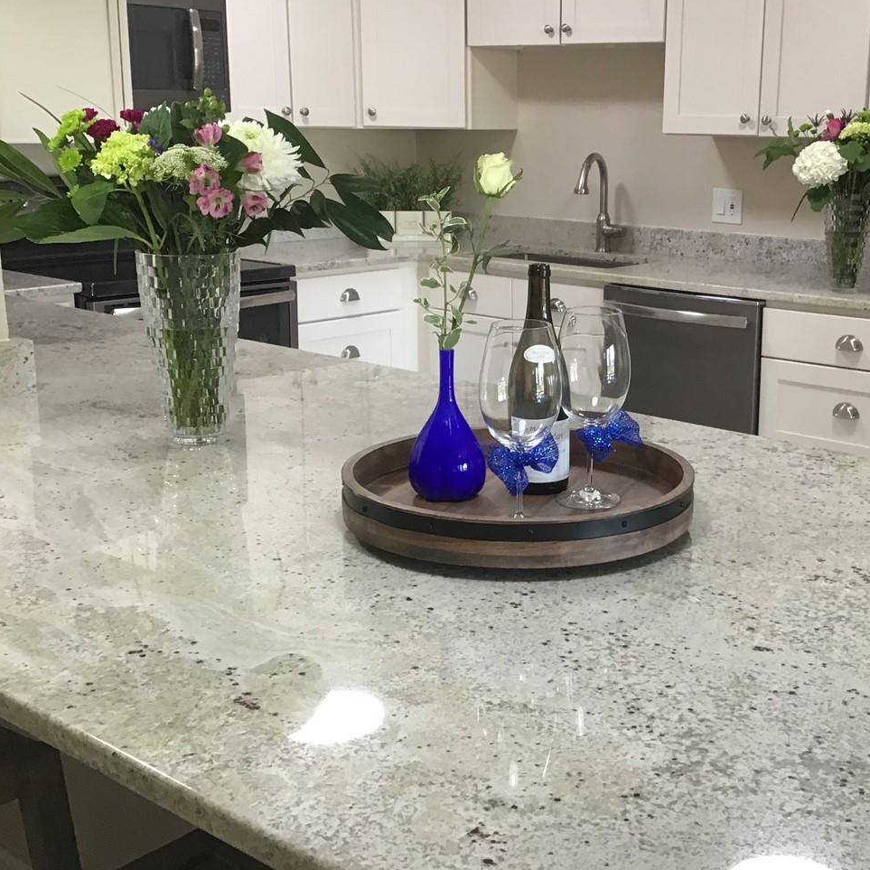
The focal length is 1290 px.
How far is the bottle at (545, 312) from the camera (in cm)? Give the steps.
Edge pixels: (545, 263), (549, 493)
True size: about 29.9 cm
Size in pixels = sqrt((549 - 545)^2 + (493 - 263)^2) = 230 px
Depth = focal length * true size / size in pixels = 1290 * 29.9 / 230 = 167.7 cm
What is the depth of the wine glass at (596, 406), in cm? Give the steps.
Edge pixels: (593, 306), (598, 510)
True size: about 26.0 cm
Size in pixels = sqrt((598 - 593)^2 + (510 - 306)^2) = 204 px
Depth = focal length * true size / size in pixels = 1290 * 26.0 / 204 = 164.4 cm
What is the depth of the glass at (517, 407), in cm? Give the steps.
Edge pixels: (521, 321), (521, 517)
True size: about 23.4 cm
Size in pixels = 517 - 321 = 196 px
Depth = focal length * true size / size in pixels = 1290 * 23.4 / 196 = 154.0 cm
